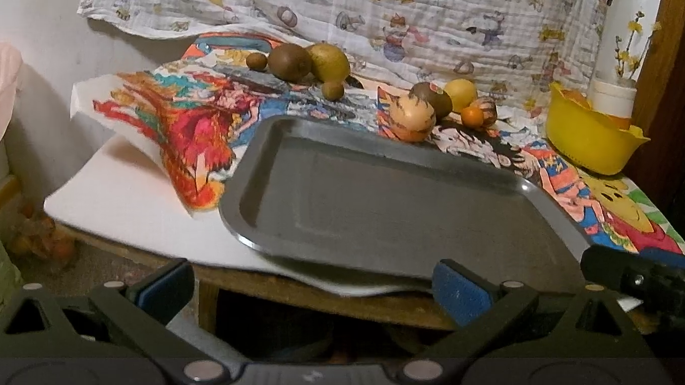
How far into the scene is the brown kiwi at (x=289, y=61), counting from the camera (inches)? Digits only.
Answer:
18.8
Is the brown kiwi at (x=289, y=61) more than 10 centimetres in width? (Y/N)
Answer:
N
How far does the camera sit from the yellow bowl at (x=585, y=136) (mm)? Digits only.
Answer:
476
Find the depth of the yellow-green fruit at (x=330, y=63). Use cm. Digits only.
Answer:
51.0
